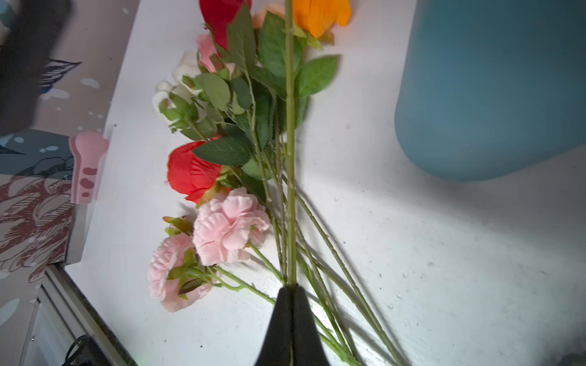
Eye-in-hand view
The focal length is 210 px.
- Please provide the camera-relative position of the pink peony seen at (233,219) as an (x, y, z) triple in cm, using the convention x right, y down, z forward.
= [-5.7, 3.6, 20.0]
- in camera coordinates (x right, y down, z forward), what is the position of the red rose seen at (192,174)? use cm.
= [-11.2, -0.5, 23.0]
- What is the position of the teal cylinder vase expressed in the camera frame? Axes: x right, y down, z forward. Answer in cm.
= [7.1, -2.2, 7.3]
